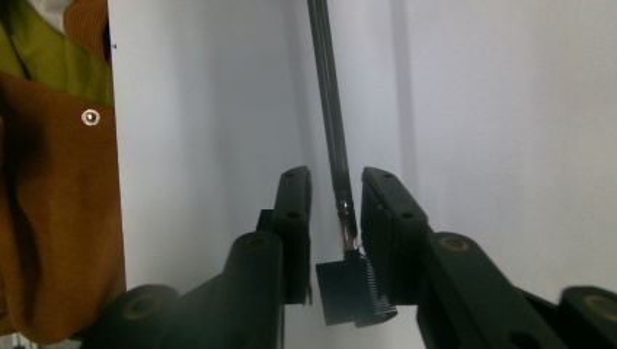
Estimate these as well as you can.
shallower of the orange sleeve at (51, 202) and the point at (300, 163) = point at (300, 163)
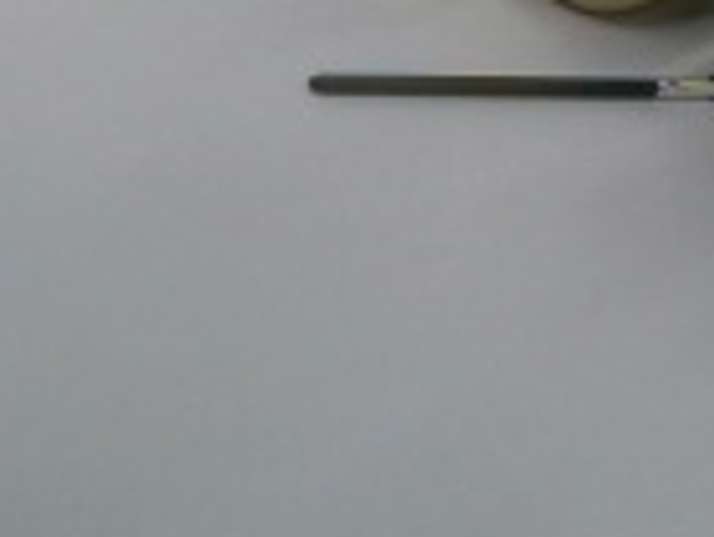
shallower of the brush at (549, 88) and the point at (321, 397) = point at (321, 397)
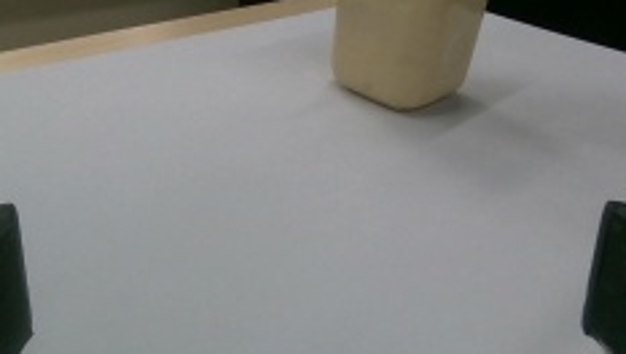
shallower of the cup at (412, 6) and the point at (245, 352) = point at (245, 352)
